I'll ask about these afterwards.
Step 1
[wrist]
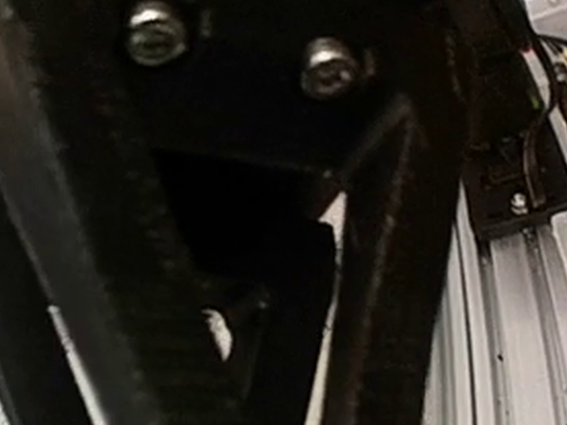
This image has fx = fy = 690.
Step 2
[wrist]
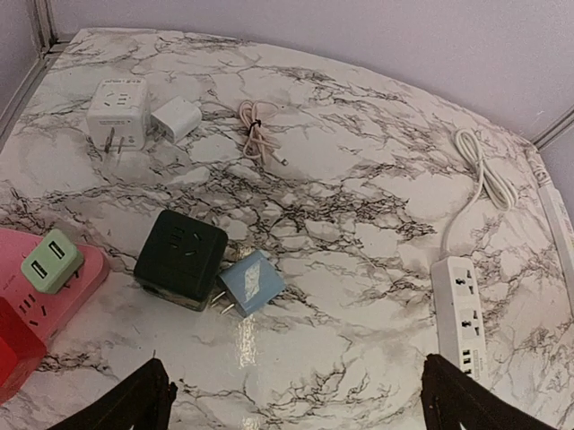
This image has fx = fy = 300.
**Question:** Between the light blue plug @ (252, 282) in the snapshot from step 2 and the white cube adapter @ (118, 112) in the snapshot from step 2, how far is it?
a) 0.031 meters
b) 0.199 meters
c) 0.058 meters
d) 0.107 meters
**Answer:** b) 0.199 meters

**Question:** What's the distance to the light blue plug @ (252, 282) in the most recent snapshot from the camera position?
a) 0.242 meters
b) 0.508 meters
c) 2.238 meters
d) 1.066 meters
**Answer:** a) 0.242 meters

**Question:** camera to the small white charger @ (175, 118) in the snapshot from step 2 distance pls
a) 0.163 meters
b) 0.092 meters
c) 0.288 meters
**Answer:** c) 0.288 meters

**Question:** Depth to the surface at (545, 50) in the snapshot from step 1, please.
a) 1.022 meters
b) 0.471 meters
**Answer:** b) 0.471 meters

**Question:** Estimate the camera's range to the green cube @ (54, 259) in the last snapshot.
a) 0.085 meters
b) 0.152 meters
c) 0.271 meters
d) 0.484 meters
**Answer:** b) 0.152 meters

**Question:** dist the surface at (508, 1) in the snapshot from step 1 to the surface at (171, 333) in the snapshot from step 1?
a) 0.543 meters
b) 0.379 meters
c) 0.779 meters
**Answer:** b) 0.379 meters

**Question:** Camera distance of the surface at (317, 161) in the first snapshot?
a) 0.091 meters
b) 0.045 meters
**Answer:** a) 0.091 meters

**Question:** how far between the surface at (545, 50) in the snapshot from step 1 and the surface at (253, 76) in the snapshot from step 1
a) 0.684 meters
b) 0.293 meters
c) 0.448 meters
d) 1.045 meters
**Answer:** c) 0.448 meters

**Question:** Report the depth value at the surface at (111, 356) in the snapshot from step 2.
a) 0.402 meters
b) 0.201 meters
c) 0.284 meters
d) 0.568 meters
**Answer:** b) 0.201 meters

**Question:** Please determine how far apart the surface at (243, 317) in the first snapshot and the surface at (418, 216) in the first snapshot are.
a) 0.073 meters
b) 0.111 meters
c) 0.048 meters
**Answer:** c) 0.048 meters

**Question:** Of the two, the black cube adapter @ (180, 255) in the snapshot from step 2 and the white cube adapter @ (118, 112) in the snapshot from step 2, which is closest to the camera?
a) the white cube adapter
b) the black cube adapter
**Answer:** b) the black cube adapter

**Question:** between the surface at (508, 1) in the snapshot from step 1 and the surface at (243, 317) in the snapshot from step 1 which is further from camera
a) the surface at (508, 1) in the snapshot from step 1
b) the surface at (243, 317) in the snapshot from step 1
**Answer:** a) the surface at (508, 1) in the snapshot from step 1

